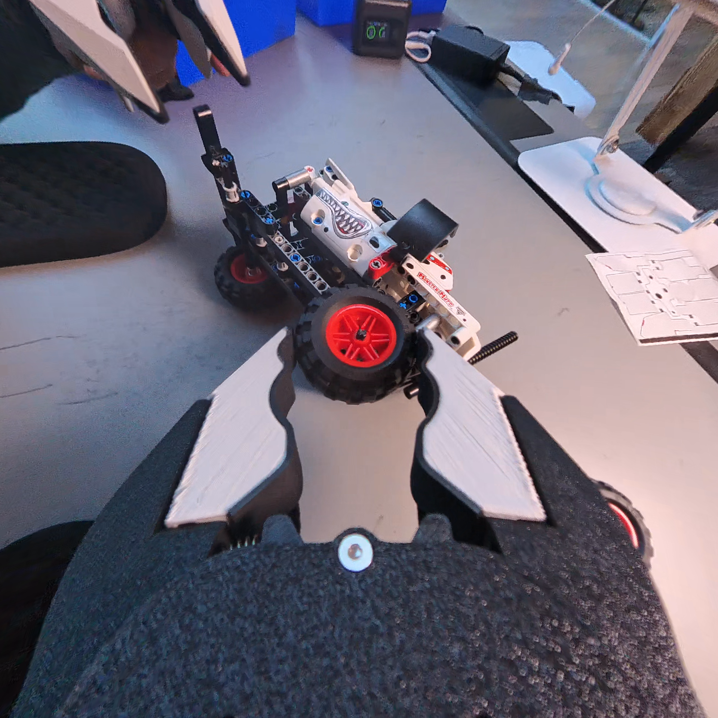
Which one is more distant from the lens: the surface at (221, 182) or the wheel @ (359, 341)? surface at (221, 182)
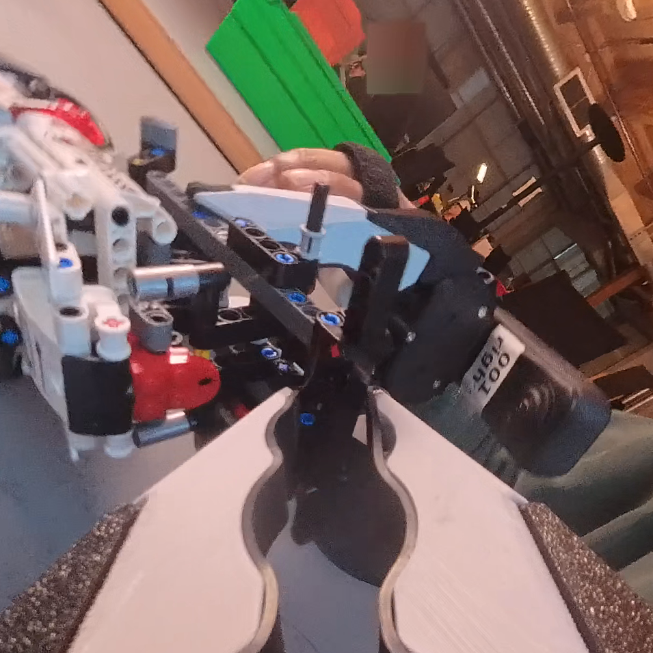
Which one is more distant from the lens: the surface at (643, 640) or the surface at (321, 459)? surface at (321, 459)
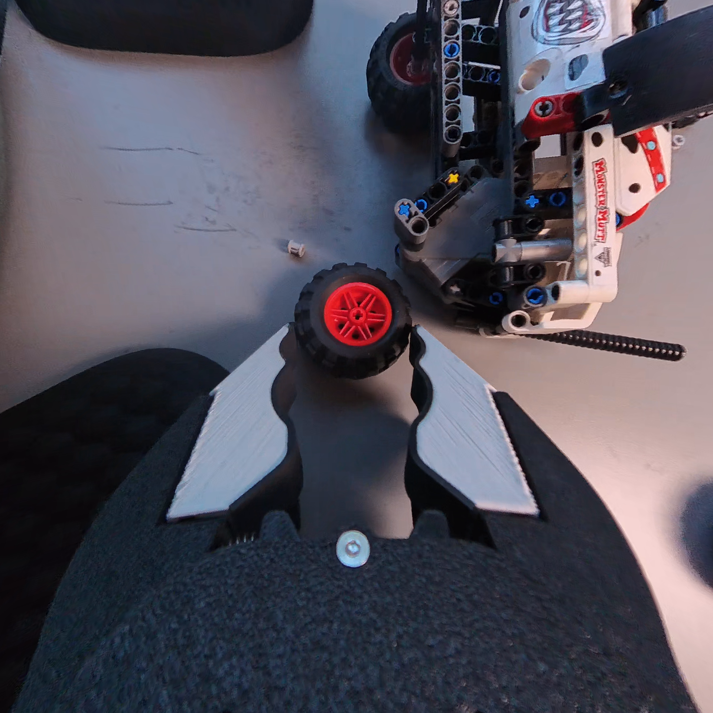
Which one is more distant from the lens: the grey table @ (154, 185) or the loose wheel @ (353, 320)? grey table
